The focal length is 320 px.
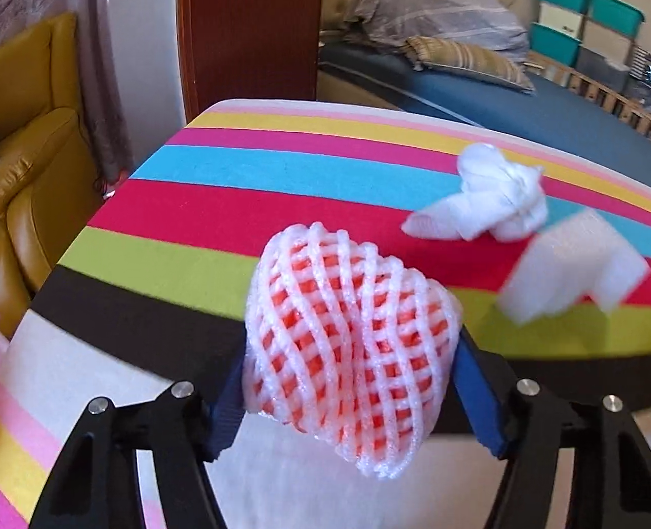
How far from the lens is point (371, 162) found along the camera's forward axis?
25.9cm

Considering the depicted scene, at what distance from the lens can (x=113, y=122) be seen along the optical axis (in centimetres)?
113.9

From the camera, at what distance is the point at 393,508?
9.7cm

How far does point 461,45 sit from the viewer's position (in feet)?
3.247

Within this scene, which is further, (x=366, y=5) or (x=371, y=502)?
(x=366, y=5)

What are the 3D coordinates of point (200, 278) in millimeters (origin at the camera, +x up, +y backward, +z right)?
(-9, -176, -74)

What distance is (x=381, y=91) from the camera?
1225 millimetres

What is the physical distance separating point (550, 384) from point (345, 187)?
19.2cm

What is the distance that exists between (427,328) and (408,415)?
29 millimetres

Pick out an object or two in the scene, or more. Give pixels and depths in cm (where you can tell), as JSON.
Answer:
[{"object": "yellow armchair", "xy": [29, 125]}, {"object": "striped cloth", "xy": [265, 166], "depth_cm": 25.5}, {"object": "bed", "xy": [510, 99], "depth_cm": 90.9}, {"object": "foam net", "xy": [352, 356]}, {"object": "crumpled tissue", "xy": [491, 202], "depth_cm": 17.0}]

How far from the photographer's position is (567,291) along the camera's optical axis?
13.8cm

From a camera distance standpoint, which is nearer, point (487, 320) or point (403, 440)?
point (403, 440)

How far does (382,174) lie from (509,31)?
1.981 m

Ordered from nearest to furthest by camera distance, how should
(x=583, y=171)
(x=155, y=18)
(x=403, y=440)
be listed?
(x=403, y=440) < (x=583, y=171) < (x=155, y=18)

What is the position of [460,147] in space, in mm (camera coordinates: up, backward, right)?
(119, -286, 137)

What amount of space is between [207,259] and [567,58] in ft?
11.529

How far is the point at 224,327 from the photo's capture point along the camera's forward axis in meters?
0.155

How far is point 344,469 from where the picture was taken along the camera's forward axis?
0.110m
